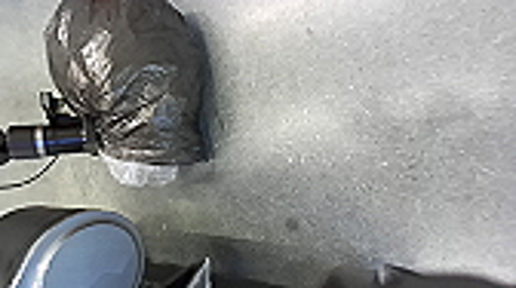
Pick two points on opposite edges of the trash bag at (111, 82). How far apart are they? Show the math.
Actual span: about 23.9 cm
Endpoints: (56, 82), (198, 82)
Span in pixels = 198 - 56 = 142 px
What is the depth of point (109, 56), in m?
0.419
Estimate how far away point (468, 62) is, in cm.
31.9
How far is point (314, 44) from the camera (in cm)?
40.9
